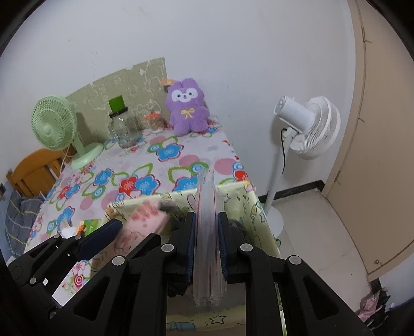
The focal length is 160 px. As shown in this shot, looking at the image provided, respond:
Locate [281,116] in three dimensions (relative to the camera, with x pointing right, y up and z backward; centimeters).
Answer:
(29.1, 23.1, -53.1)

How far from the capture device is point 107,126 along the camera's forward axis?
1.928 feet

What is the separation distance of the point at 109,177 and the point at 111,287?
0.435m

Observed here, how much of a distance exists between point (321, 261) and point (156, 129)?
120.4 cm

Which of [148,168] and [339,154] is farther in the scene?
[339,154]

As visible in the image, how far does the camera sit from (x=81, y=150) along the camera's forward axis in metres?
0.510

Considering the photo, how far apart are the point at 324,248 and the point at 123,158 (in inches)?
48.95

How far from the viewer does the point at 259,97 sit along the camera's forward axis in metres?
0.612

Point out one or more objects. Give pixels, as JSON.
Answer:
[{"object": "clear plastic packet", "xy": [206, 232]}]

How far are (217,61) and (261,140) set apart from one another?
1.456ft

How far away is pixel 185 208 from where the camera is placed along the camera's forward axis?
20.4 cm

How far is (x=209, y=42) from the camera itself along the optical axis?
0.438 metres

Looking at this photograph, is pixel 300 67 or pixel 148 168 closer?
pixel 148 168

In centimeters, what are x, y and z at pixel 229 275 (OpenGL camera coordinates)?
(1.2, -4.7, -6.6)

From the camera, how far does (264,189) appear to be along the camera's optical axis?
1017 mm

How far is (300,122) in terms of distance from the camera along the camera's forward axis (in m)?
0.510

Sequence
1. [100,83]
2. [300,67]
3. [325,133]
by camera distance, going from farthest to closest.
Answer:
1. [300,67]
2. [100,83]
3. [325,133]

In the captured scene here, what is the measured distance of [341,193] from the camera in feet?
2.854
